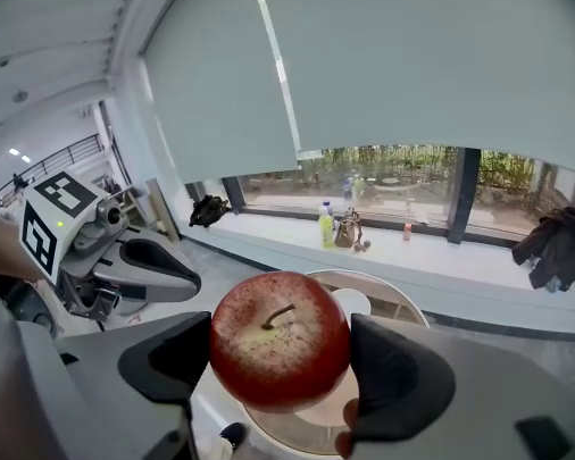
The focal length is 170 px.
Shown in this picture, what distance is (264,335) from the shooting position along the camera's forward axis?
6.4 cm

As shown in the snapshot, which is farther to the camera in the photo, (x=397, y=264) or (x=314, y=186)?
(x=314, y=186)

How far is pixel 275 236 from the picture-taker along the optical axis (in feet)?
4.023

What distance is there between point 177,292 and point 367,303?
59.2 cm

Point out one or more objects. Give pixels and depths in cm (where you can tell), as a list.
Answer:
- yellow-green bottle [326,226]: 92.4 cm
- apple [280,336]: 6.3 cm
- plate [350,303]: 56.1 cm
- window ledge [434,254]

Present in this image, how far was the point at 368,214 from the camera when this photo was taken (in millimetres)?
1103

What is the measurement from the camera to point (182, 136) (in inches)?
60.57

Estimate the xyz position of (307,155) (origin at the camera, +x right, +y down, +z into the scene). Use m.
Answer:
(0.130, -0.479, 1.042)

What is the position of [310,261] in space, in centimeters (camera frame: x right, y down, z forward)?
(15.2, 20.7, 110.2)

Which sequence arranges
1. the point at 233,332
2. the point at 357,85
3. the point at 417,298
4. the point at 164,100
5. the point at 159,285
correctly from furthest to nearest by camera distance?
1. the point at 164,100
2. the point at 417,298
3. the point at 357,85
4. the point at 159,285
5. the point at 233,332

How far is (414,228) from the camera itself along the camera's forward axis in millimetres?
907

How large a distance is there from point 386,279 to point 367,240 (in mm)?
237

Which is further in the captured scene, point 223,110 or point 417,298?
point 223,110

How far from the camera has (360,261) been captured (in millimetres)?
869

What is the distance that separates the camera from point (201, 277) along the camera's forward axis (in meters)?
1.651

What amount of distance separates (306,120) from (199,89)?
1034mm

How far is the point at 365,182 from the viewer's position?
3.537ft

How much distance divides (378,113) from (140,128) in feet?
8.673
